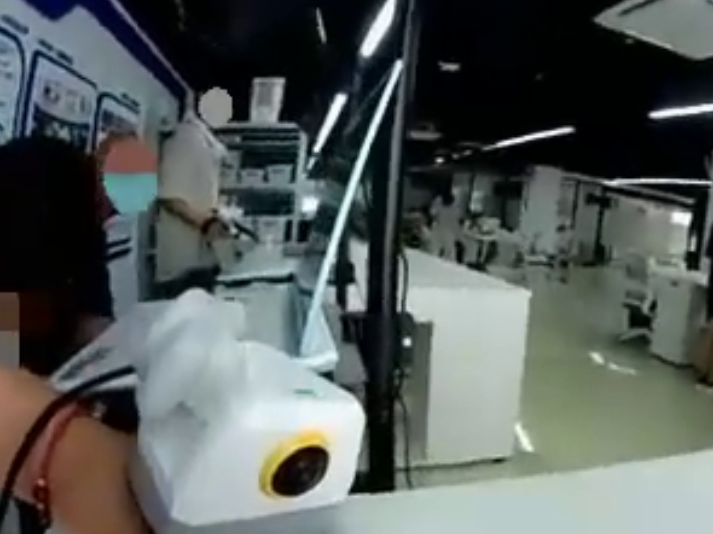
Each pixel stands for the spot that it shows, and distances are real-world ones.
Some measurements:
Prompt: What's the as-the-crow-flies distance from the spot at pixel (303, 532) to the spot at pixel (545, 293)?
Response: Roughly 5.03 m.

Prompt: What's the camera depth reading for the spot at pixel (477, 240)?
Response: Close to 5.28 m.

Prompt: The spot at pixel (537, 223) and the spot at pixel (433, 373): which is further from the camera?
Response: Probably the spot at pixel (537, 223).

Prompt: 0.11 m: is the spot at pixel (303, 532) farther than that from the camera? Answer yes or no.
Response: yes

Prompt: what is distance of the spot at pixel (545, 293) to the camera
Response: I'd say 4.83 m.

Prompt: Please identify which of the spot at pixel (523, 160) and the spot at pixel (153, 93) is nearest the camera.
Response: The spot at pixel (153, 93), it seems.

Prompt: distance between the spot at pixel (477, 240) and the spot at pixel (523, 160)?
Response: roughly 1.01 m

